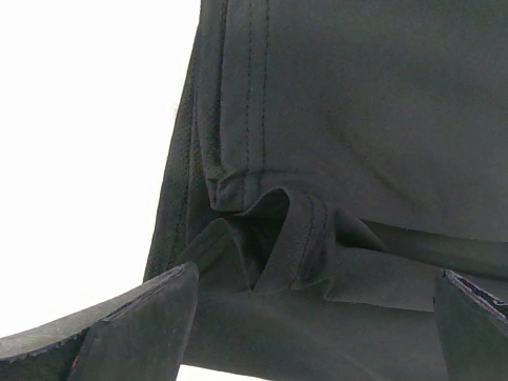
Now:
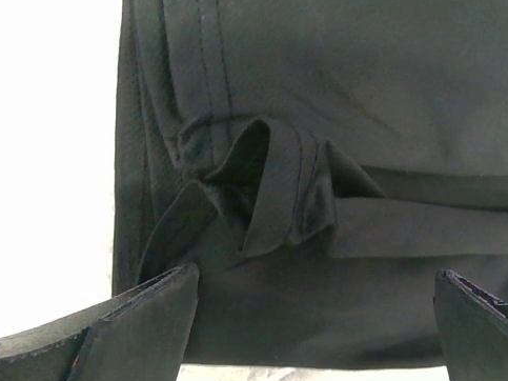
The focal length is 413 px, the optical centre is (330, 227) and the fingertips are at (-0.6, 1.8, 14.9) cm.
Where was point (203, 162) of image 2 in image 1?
[234, 206]
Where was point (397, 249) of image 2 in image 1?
[388, 299]
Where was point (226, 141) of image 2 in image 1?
[256, 190]
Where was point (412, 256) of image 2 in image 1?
[400, 307]
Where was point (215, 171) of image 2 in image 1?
[242, 213]
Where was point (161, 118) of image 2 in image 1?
[205, 163]
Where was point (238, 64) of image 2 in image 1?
[274, 129]
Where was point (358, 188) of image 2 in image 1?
[360, 241]
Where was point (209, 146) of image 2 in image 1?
[241, 193]
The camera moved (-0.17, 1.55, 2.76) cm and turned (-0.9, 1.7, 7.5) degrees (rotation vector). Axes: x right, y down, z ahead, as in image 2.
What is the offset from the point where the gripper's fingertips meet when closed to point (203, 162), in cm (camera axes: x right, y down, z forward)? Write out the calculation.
In image 1: (234, 206)
Lens distortion: small
Corrected for the turn = (234, 206) rotated by (0.9, -1.7, -7.5) degrees = (219, 213)
Shift in y = 213 - 162 = 51 px
Pixels from centre = 213 - 227 = -14 px
Depth = (focal length * move down - pixels from centre * move ahead) / shift = (413 * 1.55 - (-14) * 2.76) / 51 = (640.15 - (-38.64)) / 51 = 678.79 / 51 = 13.3 cm
Right of the camera = (x - centre x) * depth / focal length = (203 - 330) * 13.3 / 413 = -4.1 cm
Down from the camera = (y - centre y) * depth / focal length = (162 - 227) * 13.3 / 413 = -2.1 cm
From the fingertips = (right, down, depth) - fingertips = (-4.1, -2.1, 13.3) - (-0.6, 1.8, 14.9) = (-3.5, -3.9, -1.6) cm
If I closed now, would that point be between the fingertips? no
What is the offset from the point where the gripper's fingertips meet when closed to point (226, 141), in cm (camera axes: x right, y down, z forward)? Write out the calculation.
In image 1: (256, 190)
Lens distortion: small
Corrected for the turn = (256, 190) rotated by (0.9, -1.7, -7.5) degrees = (239, 194)
Shift in y = 194 - 141 = 53 px
Pixels from centre = 194 - 227 = -33 px
Depth = (focal length * move down - pixels from centre * move ahead) / shift = (413 * 1.55 - (-33) * 2.76) / 53 = (640.15 - (-91.08)) / 53 = 731.23 / 53 = 13.8 cm
Right of the camera = (x - centre x) * depth / focal length = (226 - 330) * 13.8 / 413 = -3.5 cm
Down from the camera = (y - centre y) * depth / focal length = (141 - 227) * 13.8 / 413 = -2.9 cm
From the fingertips = (right, down, depth) - fingertips = (-3.5, -2.9, 13.8) - (-0.6, 1.8, 14.9) = (-2.9, -4.7, -1.1) cm
If I closed now, would that point be between the fingertips? no
